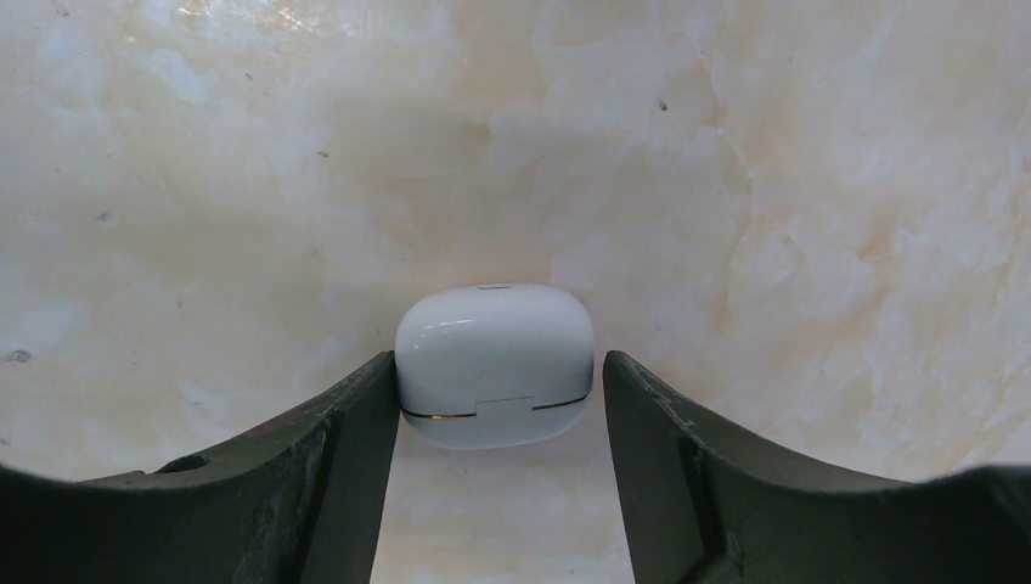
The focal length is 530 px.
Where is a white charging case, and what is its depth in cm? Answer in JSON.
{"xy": [495, 340], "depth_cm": 13.7}
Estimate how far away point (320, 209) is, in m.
0.14
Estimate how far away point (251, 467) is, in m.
0.07
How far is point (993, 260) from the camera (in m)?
0.18
